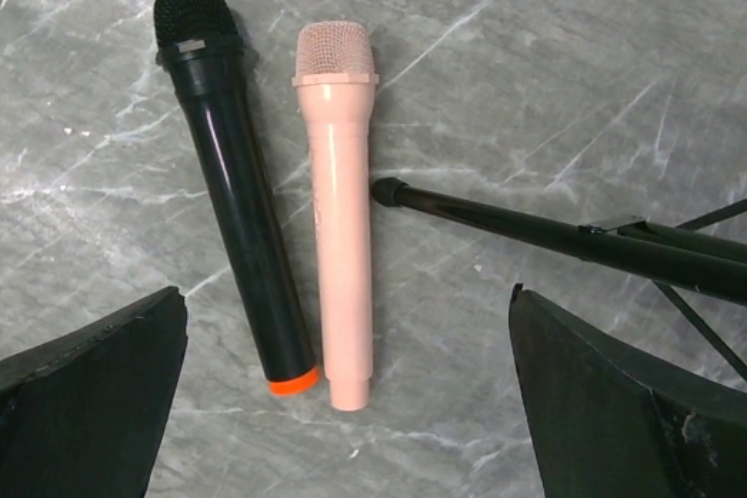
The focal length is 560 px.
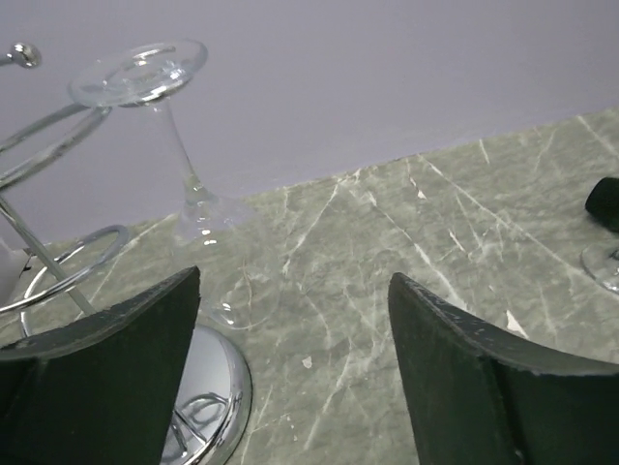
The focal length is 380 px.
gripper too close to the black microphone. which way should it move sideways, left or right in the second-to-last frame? right
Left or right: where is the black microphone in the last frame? right
